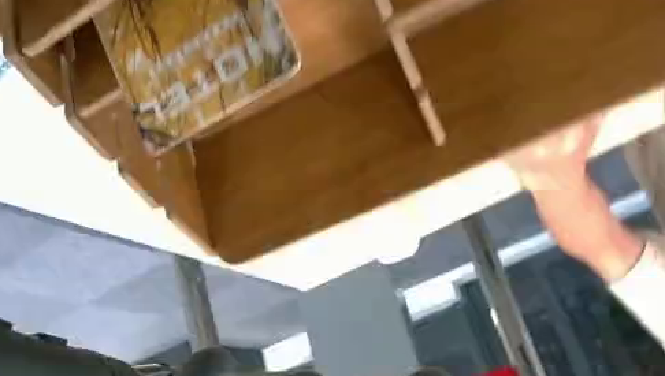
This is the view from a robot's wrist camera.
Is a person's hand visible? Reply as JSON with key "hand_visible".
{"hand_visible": true}

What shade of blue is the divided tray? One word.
Brown

Tell me the distance from the camera to the yellow patterned card at column 196, row 29.
About 7.0 in

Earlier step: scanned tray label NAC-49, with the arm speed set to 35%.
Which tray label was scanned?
The scanned tray label was NAC-49.

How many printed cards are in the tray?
Just one card

